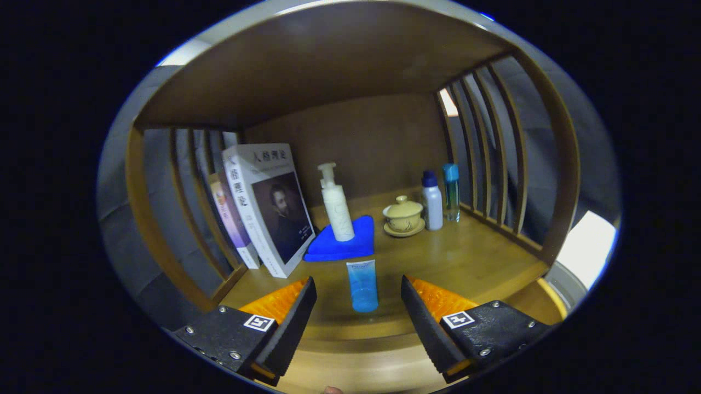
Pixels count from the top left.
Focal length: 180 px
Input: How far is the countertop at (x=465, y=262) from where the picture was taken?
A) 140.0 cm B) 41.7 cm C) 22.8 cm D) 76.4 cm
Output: C
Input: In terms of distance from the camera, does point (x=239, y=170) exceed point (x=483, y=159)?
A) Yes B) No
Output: B
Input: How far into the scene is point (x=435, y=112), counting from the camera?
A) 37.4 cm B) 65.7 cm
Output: A
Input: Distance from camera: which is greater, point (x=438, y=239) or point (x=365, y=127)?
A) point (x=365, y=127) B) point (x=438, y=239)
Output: A
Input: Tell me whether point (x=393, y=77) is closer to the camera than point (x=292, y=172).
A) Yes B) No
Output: A
